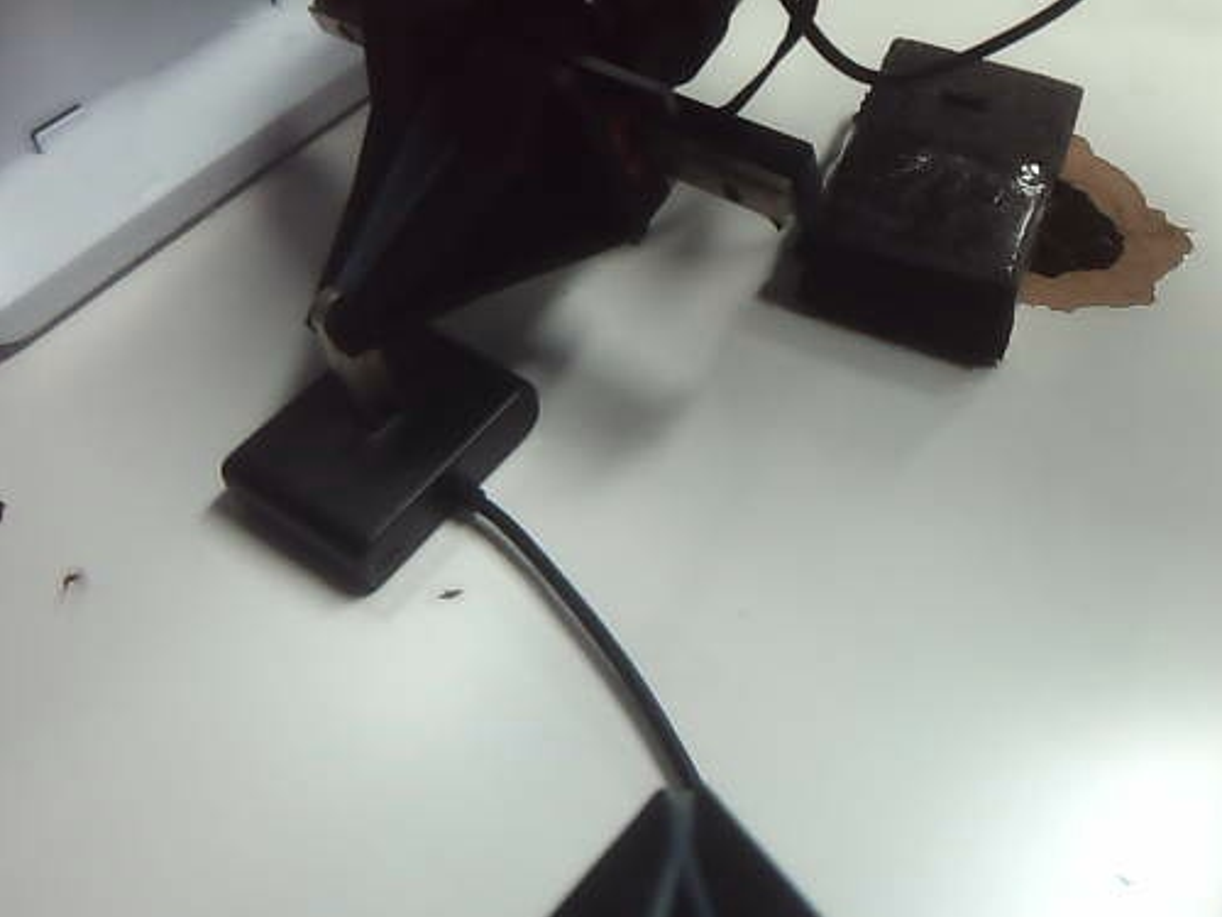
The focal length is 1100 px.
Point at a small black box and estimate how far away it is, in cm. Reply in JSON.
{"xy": [917, 240], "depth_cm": 32.9}
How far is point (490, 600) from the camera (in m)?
0.302
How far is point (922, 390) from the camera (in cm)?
34.2
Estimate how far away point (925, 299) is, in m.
0.336
